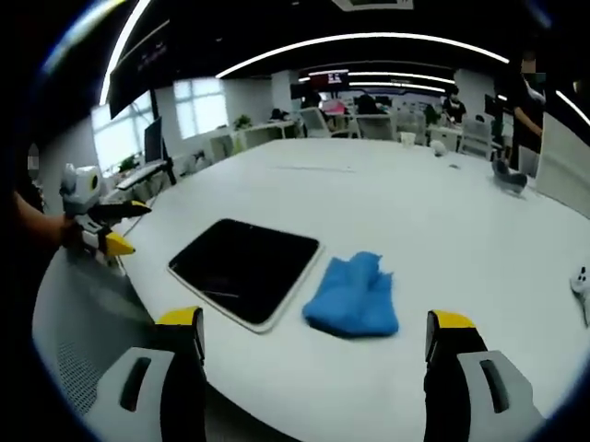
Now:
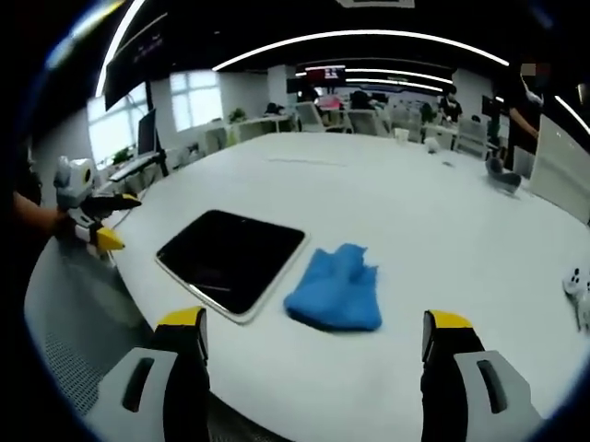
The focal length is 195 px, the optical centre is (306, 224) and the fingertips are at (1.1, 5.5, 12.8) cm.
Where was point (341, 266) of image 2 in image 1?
[357, 274]
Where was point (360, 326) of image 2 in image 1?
[378, 332]
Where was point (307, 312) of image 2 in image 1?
[326, 320]
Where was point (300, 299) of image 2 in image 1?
[319, 308]
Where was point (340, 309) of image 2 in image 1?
[359, 317]
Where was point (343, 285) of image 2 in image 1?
[361, 292]
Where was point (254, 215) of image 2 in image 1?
[267, 223]
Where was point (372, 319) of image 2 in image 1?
[390, 325]
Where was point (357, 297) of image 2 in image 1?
[374, 305]
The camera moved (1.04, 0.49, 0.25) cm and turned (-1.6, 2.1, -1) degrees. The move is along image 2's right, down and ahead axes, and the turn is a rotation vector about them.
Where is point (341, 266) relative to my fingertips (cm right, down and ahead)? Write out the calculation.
In image 1: (357, 274)
Lens distortion: small
With the camera's turn undone = (357, 274) rotated by (1.6, -2.1, 1) degrees = (348, 269)
Shift in x = 348 - 341 = 7 px, too small to triangulate
Estimated depth: about 21.0 cm
Right of the camera: about 3.9 cm
Down from the camera: about 4.6 cm
From the fingertips = (right, down, depth) - fingertips = (3.9, 4.6, 21.0) - (1.1, 5.5, 12.8) = (2.8, -0.9, 8.2) cm
If I closed now, would that point be between the fingertips? no
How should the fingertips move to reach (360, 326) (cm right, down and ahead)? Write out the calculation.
In image 1: (378, 332)
Lens distortion: too large to triangulate
Estimated depth: about 15.9 cm
Right of the camera: about 5.1 cm
Down from the camera: about 9.5 cm
From the fingertips = (right, down, depth) - fingertips = (5.1, 9.5, 15.9) - (1.1, 5.5, 12.8) = (4.0, 4.0, 3.1) cm
If I closed now, would that point be between the fingertips? no
